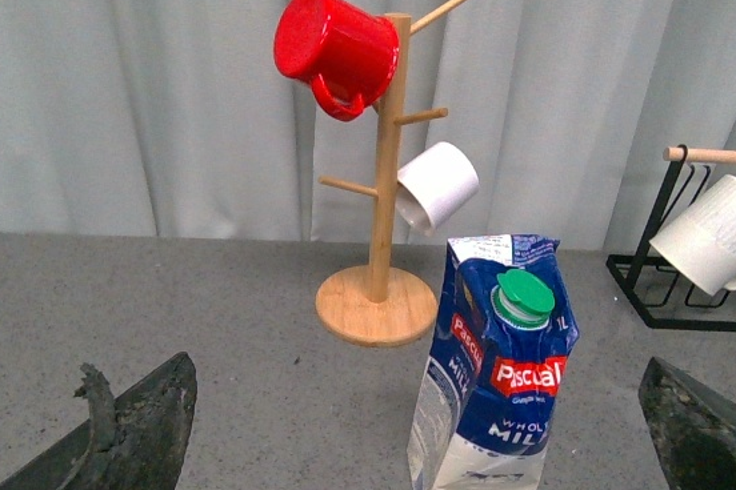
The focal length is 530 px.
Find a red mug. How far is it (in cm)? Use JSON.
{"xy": [334, 47], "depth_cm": 37.1}
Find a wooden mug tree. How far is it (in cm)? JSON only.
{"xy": [375, 304], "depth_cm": 56.3}
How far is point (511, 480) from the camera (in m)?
0.331
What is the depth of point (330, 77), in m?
0.386
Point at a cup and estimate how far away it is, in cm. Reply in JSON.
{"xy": [728, 235], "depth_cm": 50.3}
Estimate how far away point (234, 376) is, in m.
0.481
